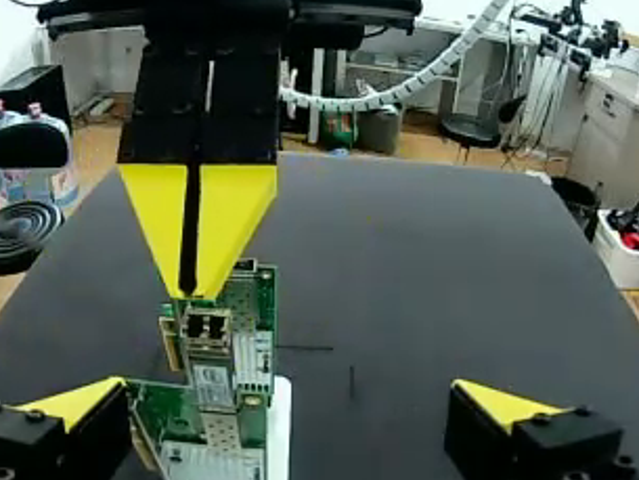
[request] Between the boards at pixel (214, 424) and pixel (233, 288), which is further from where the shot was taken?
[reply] pixel (233, 288)
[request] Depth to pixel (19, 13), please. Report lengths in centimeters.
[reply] 191.1
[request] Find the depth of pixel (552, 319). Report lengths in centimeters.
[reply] 41.1
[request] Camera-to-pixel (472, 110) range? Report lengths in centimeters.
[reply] 270.4
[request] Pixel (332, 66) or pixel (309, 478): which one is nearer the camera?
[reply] pixel (309, 478)
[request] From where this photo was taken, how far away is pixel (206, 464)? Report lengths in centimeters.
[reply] 19.8
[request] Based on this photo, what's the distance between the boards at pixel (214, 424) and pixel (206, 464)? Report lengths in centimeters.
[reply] 4.6
